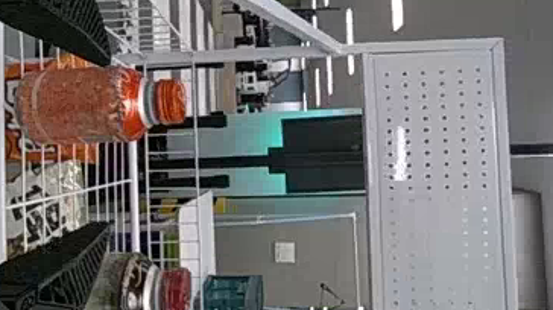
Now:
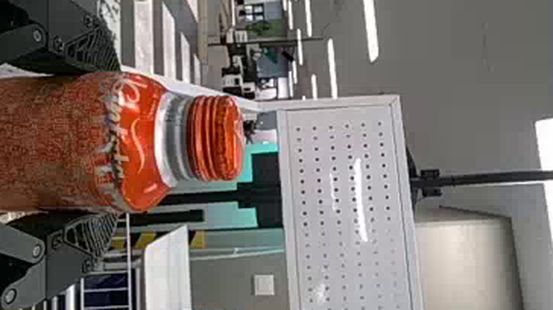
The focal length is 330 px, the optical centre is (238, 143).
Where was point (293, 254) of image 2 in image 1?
[378, 208]
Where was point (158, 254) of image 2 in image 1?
[189, 215]
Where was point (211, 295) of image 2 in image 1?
[233, 261]
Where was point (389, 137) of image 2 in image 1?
[488, 85]
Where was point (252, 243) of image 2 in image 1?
[274, 211]
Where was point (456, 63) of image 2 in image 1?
[490, 31]
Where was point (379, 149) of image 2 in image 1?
[476, 98]
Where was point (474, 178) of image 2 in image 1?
[518, 148]
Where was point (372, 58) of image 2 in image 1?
[396, 27]
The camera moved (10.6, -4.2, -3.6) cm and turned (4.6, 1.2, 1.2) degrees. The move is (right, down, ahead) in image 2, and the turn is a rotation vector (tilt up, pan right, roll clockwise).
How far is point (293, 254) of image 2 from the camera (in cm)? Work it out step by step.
Match in image 1: (378, 208)
Lens distortion: small
Without the rotation = (378, 208) rotated by (-4.6, -1.2, -1.2) degrees = (374, 232)
Parallax in x = 374 − 293 = 81 px
Pixels from centre = 374 − 238 = 136 px
Depth = (focal length × move right − pixels from centre × move ahead) / parallax = (330 × 10.6 − 136 × (-3.6)) / 81 = (3498 − (-489.6)) / 81 = 3987.6 / 81 = 49.2 cm
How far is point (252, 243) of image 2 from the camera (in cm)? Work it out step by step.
Match in image 1: (274, 211)
Lens distortion: small
Without the rotation = (274, 211) rotated by (-4.6, -1.2, -1.2) degrees = (269, 238)
Parallax in x = 269 − 252 = 17 px
Pixels from centre = 269 − 238 = 31 px
Depth = (focal length × move right − pixels from centre × move ahead) / parallax = (330 × 10.6 − 31 × (-3.6)) / 17 = (3498 − (-111.6)) / 17 = 3609.6 / 17 = 212.3 cm
